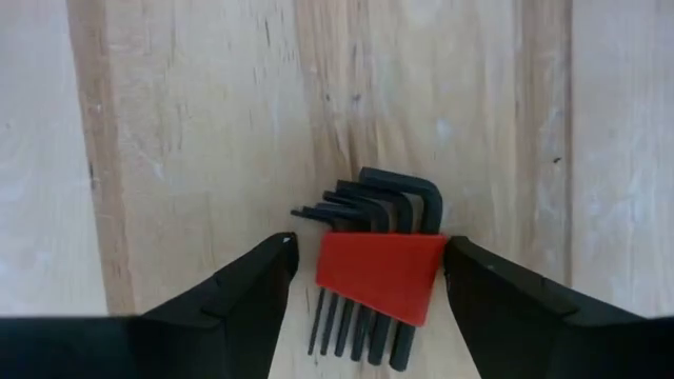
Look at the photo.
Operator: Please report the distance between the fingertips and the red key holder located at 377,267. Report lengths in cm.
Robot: 1.4 cm
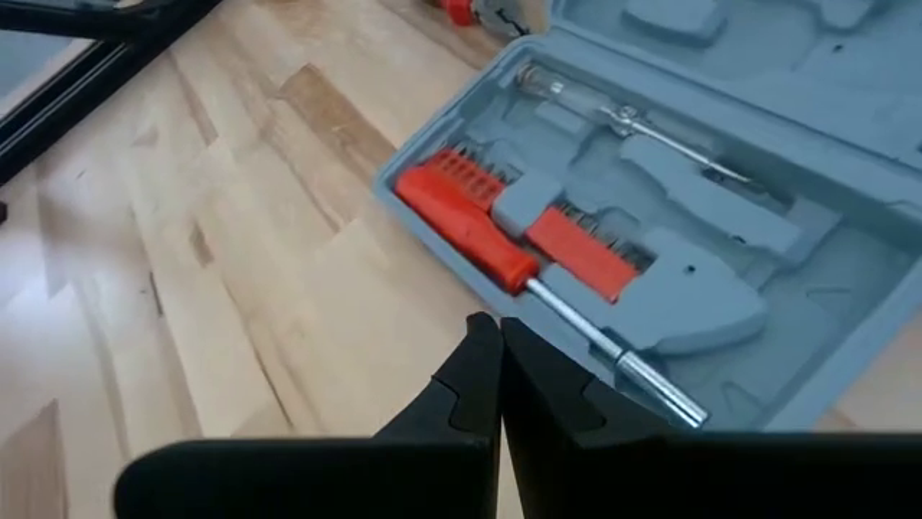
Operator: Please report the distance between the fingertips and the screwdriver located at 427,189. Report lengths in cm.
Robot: 14.2 cm
